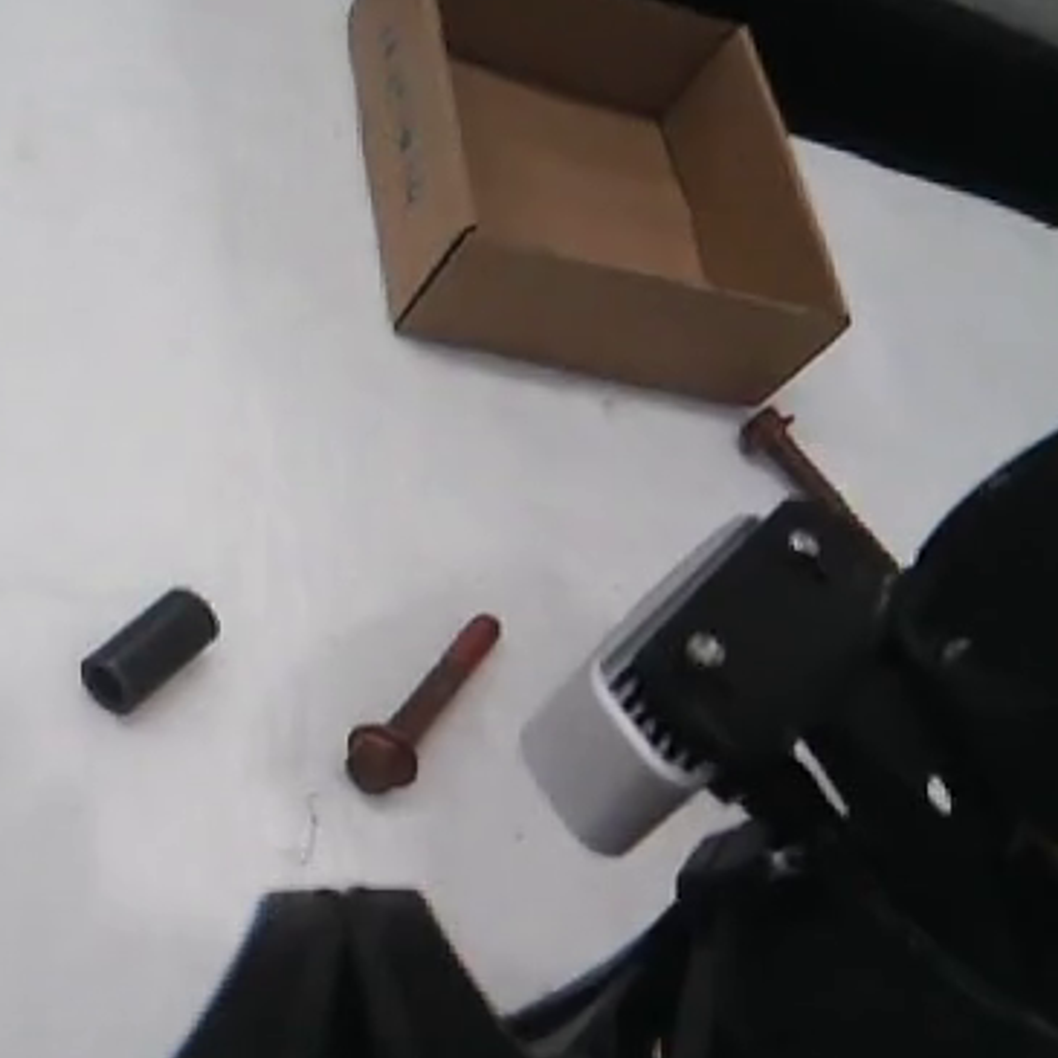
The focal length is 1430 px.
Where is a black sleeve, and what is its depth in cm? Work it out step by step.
Location: (155, 647)
Endpoints: (94, 697), (208, 602)
Apparent size = sqrt((208 - 94)^2 + (697 - 602)^2) = 148 px
True size ≈ 3.7 cm
Depth = focal length * true size / apparent size = 1430 * 3.7 / 148 = 35.8 cm
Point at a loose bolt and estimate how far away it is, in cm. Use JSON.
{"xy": [427, 705], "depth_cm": 38.5}
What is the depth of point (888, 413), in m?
0.561
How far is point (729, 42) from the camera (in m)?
0.549
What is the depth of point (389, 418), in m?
0.446
